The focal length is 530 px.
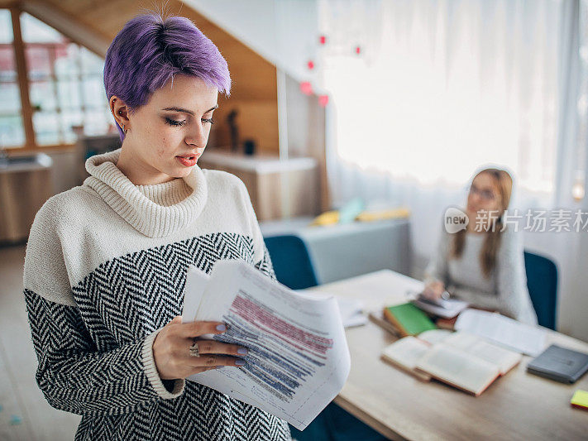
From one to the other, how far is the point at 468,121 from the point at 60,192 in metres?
2.78

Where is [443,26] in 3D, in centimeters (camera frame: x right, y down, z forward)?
(92, -119, 323)

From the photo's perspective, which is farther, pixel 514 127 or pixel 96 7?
pixel 96 7

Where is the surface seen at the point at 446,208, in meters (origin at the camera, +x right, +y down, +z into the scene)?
(0.96, -0.07, 3.31)

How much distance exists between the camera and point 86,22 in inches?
158

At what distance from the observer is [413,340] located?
1.63 m

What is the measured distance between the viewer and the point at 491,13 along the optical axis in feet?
9.60

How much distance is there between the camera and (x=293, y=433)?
1.97 metres

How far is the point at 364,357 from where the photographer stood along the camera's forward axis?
157 centimetres

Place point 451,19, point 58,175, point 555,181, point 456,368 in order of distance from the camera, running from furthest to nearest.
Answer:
point 58,175
point 451,19
point 555,181
point 456,368

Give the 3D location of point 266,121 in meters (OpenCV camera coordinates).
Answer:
(-0.26, -0.94, 4.97)

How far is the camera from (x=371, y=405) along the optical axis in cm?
132

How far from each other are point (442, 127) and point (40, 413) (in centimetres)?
273

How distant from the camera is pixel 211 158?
4.87 m

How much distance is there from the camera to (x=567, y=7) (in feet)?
8.20

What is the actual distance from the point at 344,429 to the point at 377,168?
2.57 meters

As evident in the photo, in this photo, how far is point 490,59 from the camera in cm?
299

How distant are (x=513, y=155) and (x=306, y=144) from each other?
207 centimetres

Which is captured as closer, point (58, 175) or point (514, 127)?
point (514, 127)

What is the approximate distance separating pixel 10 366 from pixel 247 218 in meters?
2.54

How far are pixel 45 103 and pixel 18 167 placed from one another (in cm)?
140

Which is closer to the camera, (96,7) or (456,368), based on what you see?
(456,368)

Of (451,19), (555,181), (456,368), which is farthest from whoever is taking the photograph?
(451,19)
